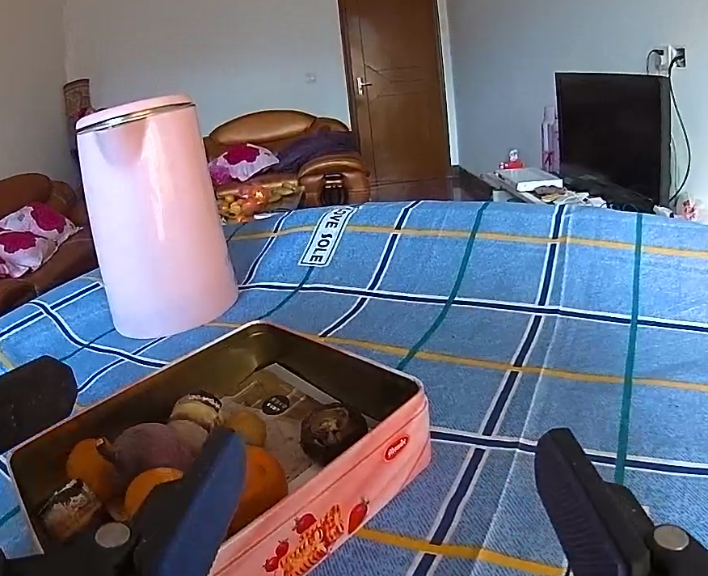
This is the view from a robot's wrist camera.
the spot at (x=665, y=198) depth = 139 cm
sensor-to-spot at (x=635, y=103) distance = 141 cm
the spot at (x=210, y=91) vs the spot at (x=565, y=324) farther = the spot at (x=210, y=91)
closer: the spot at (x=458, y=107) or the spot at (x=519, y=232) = the spot at (x=519, y=232)
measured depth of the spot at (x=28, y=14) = 313 cm
